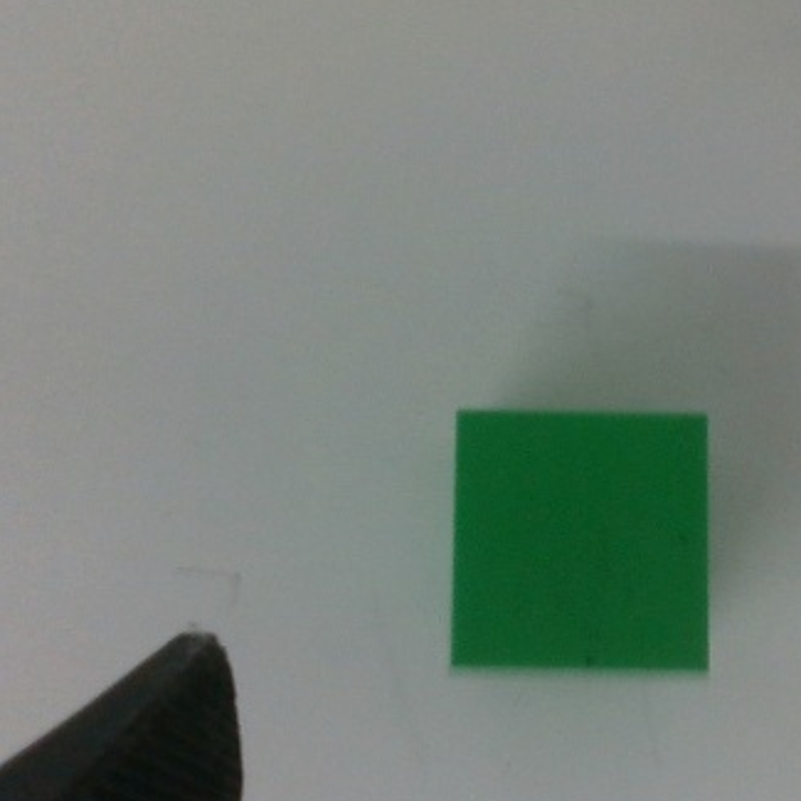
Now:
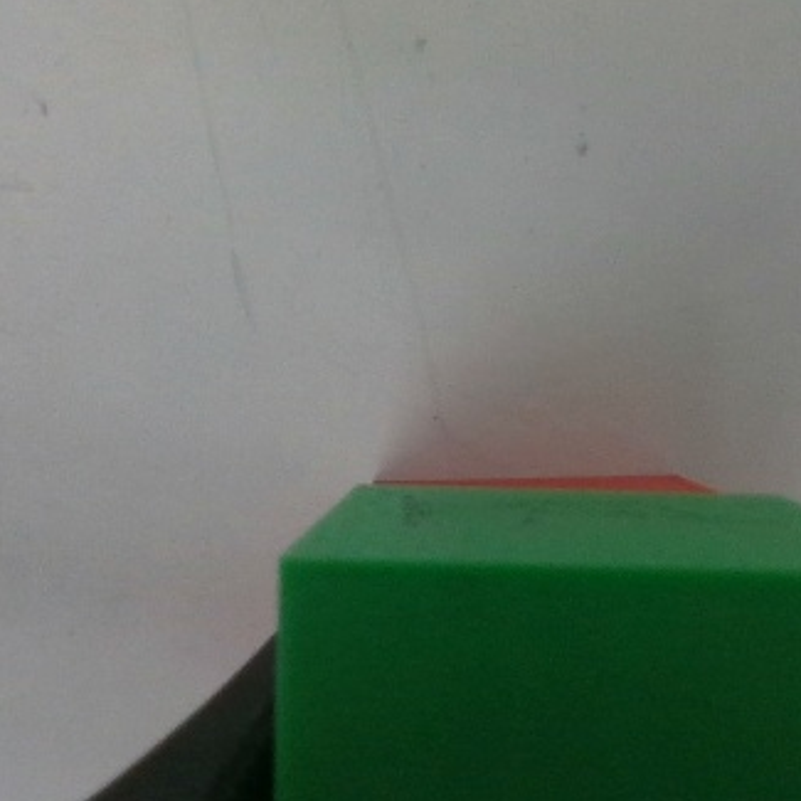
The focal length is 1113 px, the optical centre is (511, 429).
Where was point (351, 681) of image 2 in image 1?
moved
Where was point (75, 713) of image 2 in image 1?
out of view
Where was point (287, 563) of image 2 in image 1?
moved
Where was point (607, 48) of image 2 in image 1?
[8, 713]
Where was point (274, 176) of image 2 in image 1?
out of view
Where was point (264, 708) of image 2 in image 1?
on the gripper
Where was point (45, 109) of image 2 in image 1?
out of view
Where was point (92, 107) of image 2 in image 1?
out of view
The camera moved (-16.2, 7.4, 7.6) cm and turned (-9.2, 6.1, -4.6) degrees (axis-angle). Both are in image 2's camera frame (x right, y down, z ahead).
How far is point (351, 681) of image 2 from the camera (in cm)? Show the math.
In image 1: it moved, so can't triangulate
Depth ≈ 8.6 cm
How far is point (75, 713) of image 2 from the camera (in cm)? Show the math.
In image 1: out of view, so can't triangulate
Depth ≈ 17.8 cm
